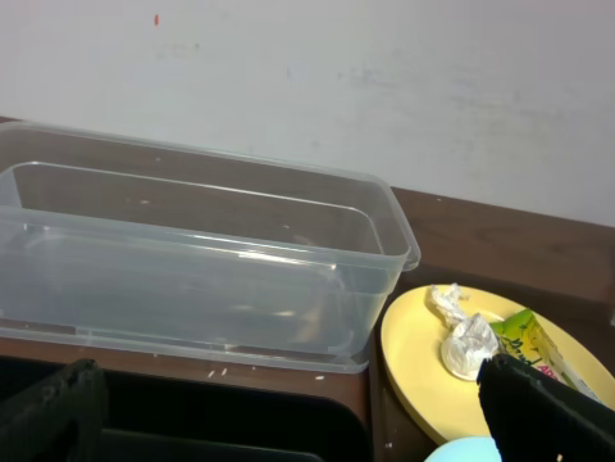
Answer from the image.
Query: Give the pixel coordinates of a white wall. (Use none if it's out of view.)
Result: (391, 77)
Query: Point to the yellow plate, then give the depth in cm. (Use none if it's out of view.)
Result: (415, 359), 32.8 cm
